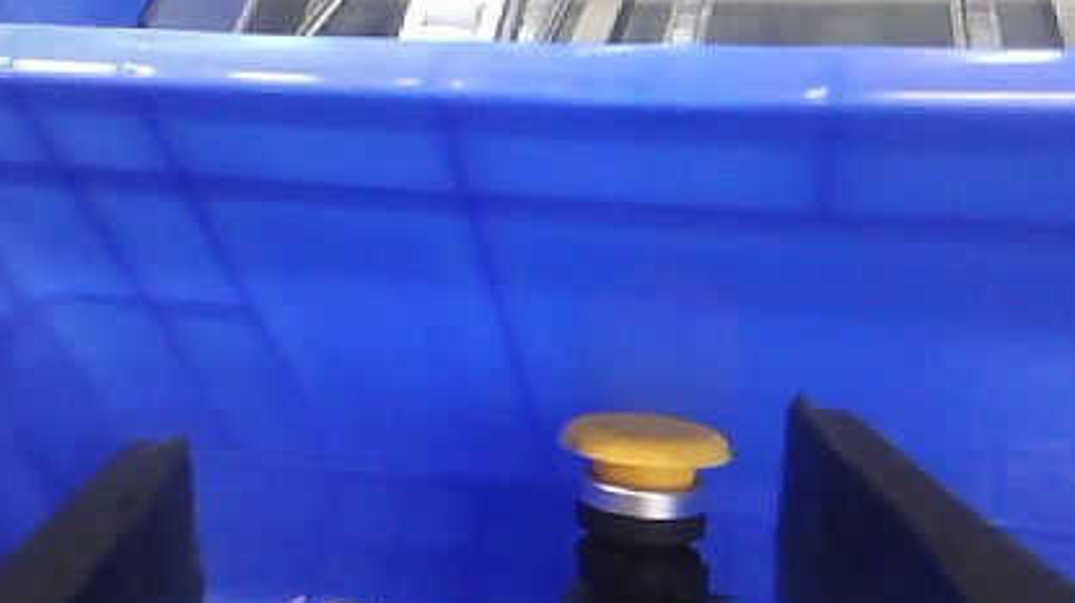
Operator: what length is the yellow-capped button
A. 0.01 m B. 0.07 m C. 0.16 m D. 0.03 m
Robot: D
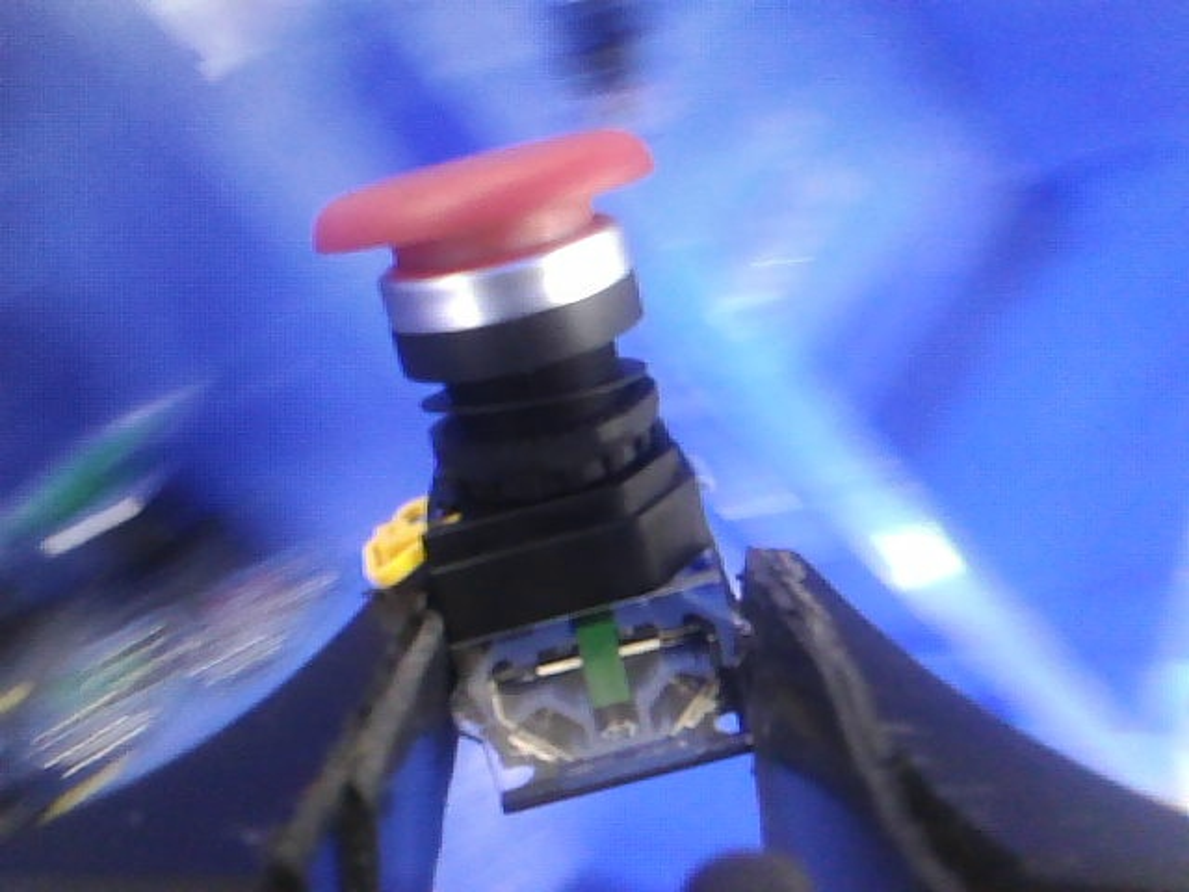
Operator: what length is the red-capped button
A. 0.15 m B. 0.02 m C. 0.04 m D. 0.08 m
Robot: C
